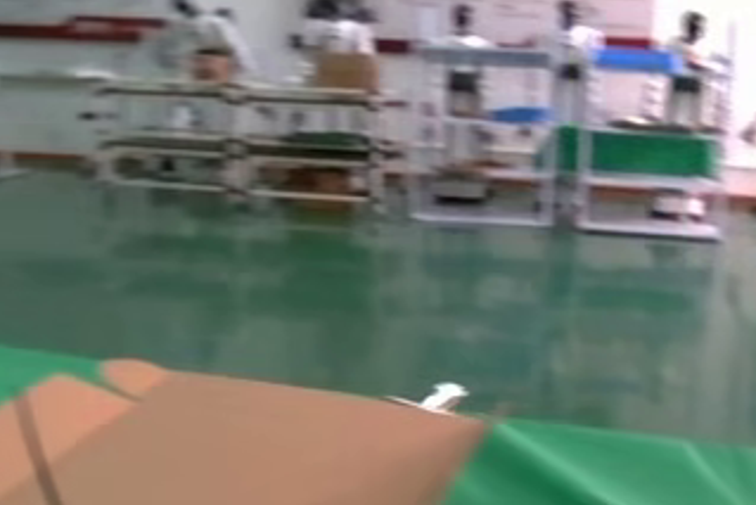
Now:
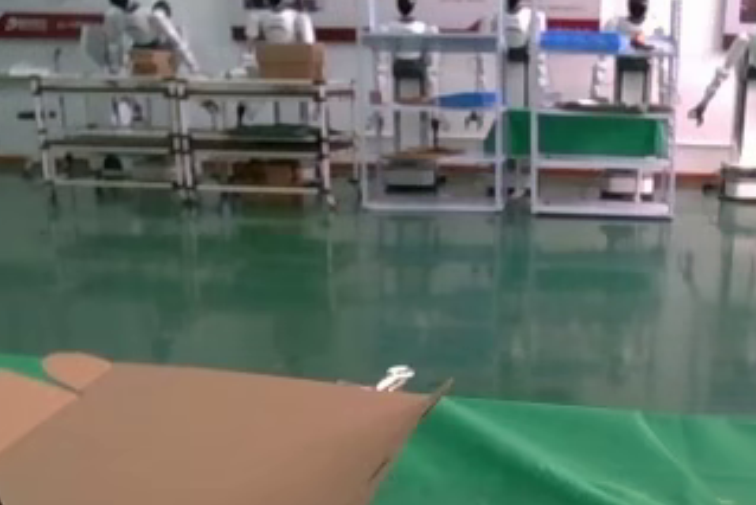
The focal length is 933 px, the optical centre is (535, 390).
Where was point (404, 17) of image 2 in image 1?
[459, 31]
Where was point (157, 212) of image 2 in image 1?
[209, 214]
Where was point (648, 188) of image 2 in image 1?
[696, 209]
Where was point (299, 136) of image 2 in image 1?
[350, 144]
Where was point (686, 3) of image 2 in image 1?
[742, 25]
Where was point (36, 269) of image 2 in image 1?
[90, 266]
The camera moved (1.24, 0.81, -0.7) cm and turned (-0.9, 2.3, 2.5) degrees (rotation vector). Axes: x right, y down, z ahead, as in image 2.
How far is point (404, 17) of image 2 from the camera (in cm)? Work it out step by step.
Same point in image 1: (459, 31)
Lens distortion: small
Corrected for the turn = (459, 31) rotated by (0.9, -2.3, -2.5) degrees = (404, 17)
Shift in x = 404 − 404 = 0 px, too small to triangulate
Estimated depth ≈ 495.0 cm
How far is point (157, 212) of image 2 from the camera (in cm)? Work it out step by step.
Same point in image 1: (209, 214)
Lens distortion: small
Corrected for the turn = (209, 214) rotated by (0.9, -2.3, -2.5) degrees = (157, 211)
Shift in y = 211 − 212 = -1 px, too small to triangulate
Estimated depth ≈ 482.9 cm
